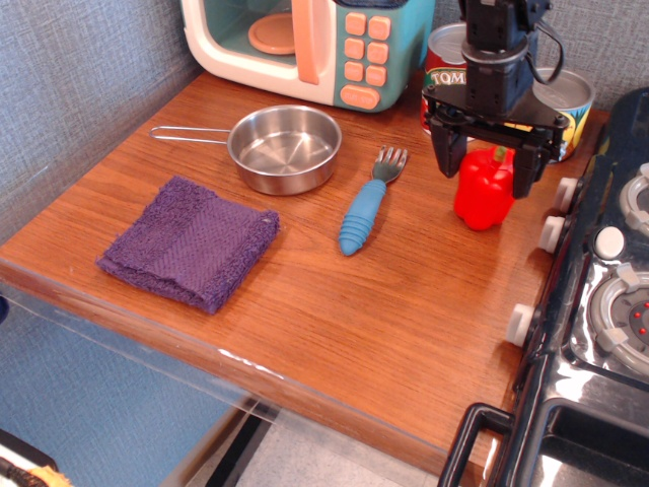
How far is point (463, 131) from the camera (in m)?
0.44
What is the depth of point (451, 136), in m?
0.45
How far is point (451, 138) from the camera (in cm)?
44.8
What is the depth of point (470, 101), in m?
0.41
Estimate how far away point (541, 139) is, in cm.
40.3
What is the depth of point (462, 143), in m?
0.47
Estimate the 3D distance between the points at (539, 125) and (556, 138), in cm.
1.5
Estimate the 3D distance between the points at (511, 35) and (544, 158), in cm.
9.0
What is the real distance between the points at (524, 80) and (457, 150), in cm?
7.5
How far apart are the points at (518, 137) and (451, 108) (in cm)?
5.4
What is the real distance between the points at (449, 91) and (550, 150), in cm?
8.1
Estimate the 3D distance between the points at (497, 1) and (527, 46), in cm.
5.2
